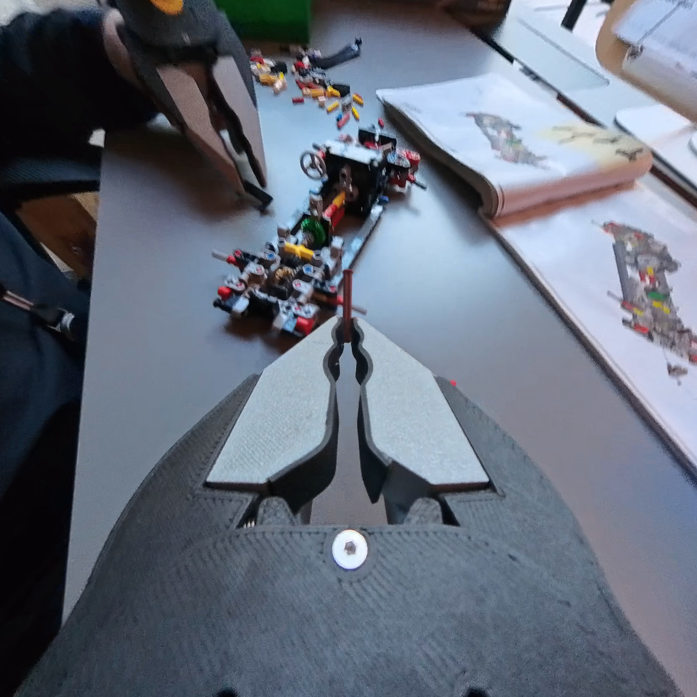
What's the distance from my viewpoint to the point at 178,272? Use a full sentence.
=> The picture puts the point at 178,272 at a depth of 0.248 metres.
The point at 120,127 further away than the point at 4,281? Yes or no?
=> Yes
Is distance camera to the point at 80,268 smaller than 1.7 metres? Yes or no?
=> Yes
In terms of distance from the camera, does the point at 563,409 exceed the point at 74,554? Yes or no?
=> Yes
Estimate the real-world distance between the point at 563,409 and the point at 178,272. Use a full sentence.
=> As the crow flies, the point at 563,409 to the point at 178,272 is 0.315 metres.
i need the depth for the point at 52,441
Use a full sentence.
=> The distance from the camera to the point at 52,441 is 0.220 metres.
